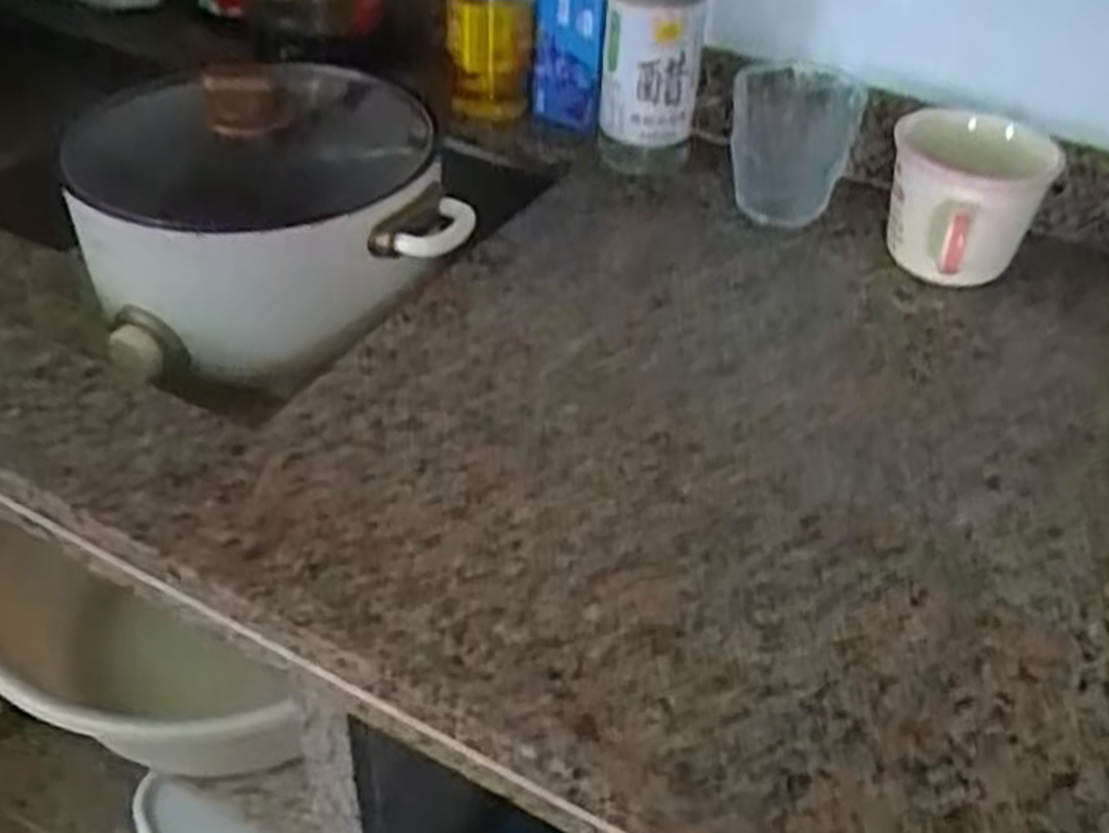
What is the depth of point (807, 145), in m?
0.700
